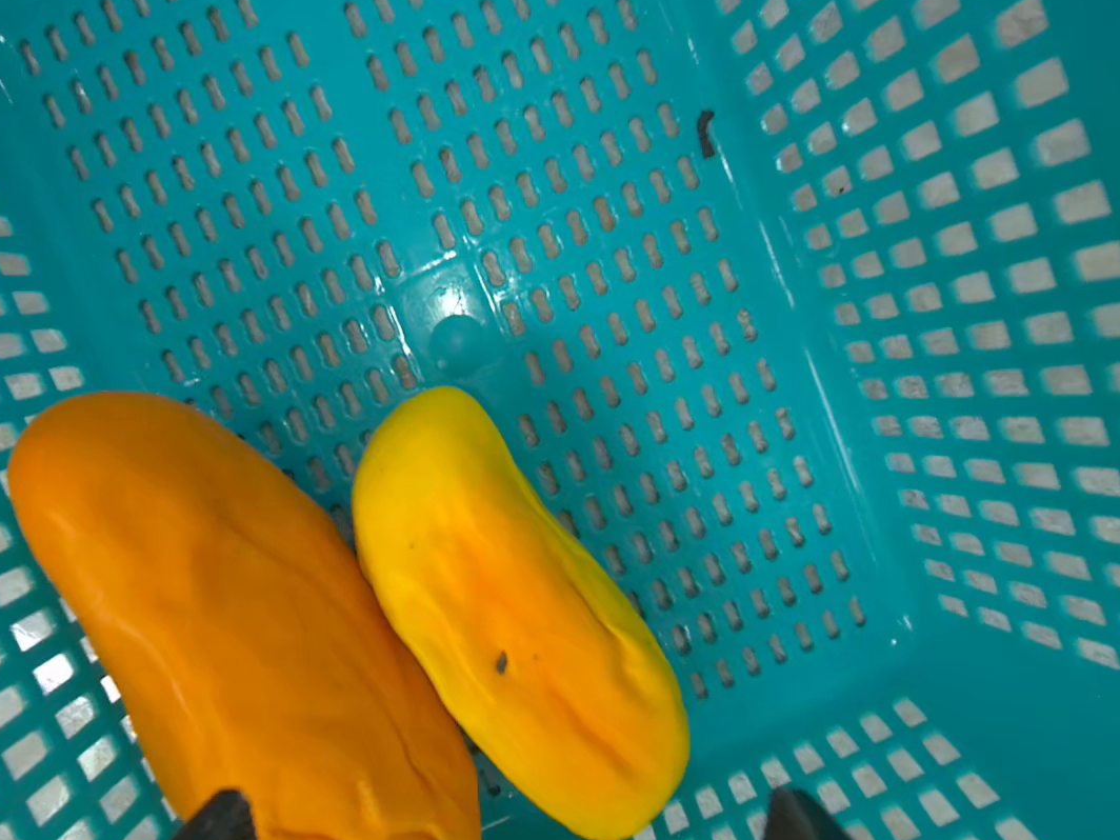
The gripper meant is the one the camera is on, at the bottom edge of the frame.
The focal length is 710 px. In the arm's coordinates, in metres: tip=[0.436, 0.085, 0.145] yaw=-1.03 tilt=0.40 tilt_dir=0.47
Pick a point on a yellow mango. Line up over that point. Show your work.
Yellow mango: pixel (514, 624)
Going straight down, the gripper lands at: (514, 618)
Error right in the image ≈ 0.000 m
Error up in the image ≈ -0.001 m
Image right, in the arm's axes = (cos(yaw), sin(yaw)) = (cos(-1.03), sin(-1.03)) = (0.515, -0.857)
Image up, in the arm's axes = (-sin(yaw), cos(yaw)) = (0.857, 0.515)
Move = error right × image right + error up × image up = 0.000 × (0.515, -0.857) + (-0.001) × (0.857, 0.515) = (-0.001, -0.001) m
Goal = tip + move = (0.436, 0.085) + (-0.001, -0.001) = (0.435, 0.084) m
Distance to move = √((-0.001)² + (-0.001)²) = 0.001 m
Lined up to begin with (within 0.02 m)? 0.001 < 0.02, so yes
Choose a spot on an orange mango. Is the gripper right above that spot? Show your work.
Orange mango: pixel (256, 666)
Going straight down, the gripper lands at: (514, 618)
Error right in the image ≈ -0.057 m
Error up in the image ≈ -0.004 m
Image right, in the arm's axes = (cos(yaw), sin(yaw)) = (cos(-1.03), sin(-1.03)) = (0.515, -0.857)
Image up, in the arm's axes = (-sin(yaw), cos(yaw)) = (0.857, 0.515)
Move = error right × image right + error up × image up = -0.057 × (0.515, -0.857) + (-0.004) × (0.857, 0.515) = (-0.033, 0.047) m
Goal = tip + move = (0.436, 0.085) + (-0.033, 0.047) = (0.403, 0.132) m
Distance to move = √((-0.033)² + 0.047²) = 0.057 m
Lined up (within 0.02 m)? 0.057 ≥ 0.02, so no
